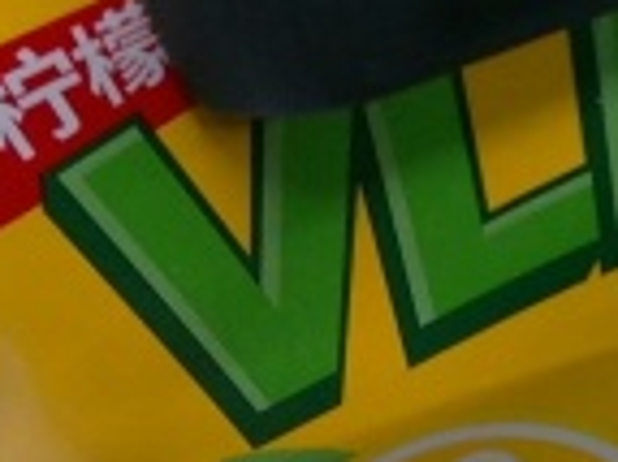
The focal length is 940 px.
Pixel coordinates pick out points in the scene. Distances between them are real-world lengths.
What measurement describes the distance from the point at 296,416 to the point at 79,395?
0.018m

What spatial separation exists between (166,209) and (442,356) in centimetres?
2.7

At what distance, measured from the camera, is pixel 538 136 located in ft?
0.217

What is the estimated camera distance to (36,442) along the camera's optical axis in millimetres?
77

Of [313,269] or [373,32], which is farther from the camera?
[313,269]

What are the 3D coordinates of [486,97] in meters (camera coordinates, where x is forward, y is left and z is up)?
(0.063, -0.012, 0.009)

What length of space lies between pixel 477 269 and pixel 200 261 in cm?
2.1

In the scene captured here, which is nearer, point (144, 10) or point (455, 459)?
point (144, 10)

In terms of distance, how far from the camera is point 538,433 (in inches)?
3.32

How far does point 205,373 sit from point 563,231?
0.030m

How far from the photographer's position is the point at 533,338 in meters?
0.078

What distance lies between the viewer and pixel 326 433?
0.080 meters

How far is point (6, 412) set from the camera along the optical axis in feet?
0.247

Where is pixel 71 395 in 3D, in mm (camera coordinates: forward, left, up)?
(74, 19, -13)

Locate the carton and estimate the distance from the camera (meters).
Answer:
[356,287], 0.072 meters

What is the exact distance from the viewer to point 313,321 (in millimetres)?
73

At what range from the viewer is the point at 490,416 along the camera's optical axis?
8.2 cm
